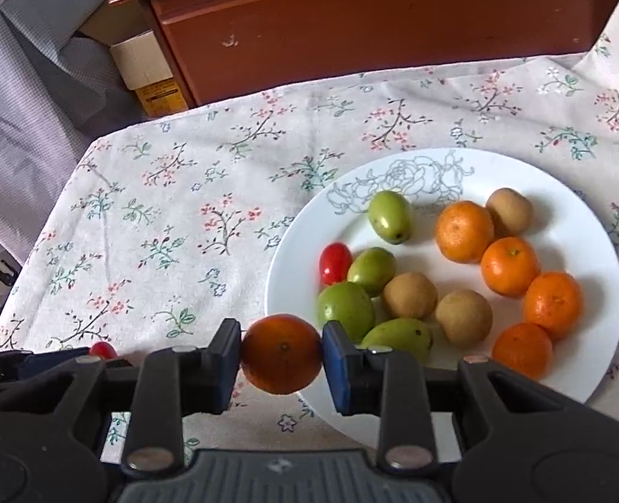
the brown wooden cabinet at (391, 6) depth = 31.8 cm
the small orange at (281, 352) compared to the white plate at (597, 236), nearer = the small orange
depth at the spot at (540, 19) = 30.3 cm
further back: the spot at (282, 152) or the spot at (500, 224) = the spot at (282, 152)
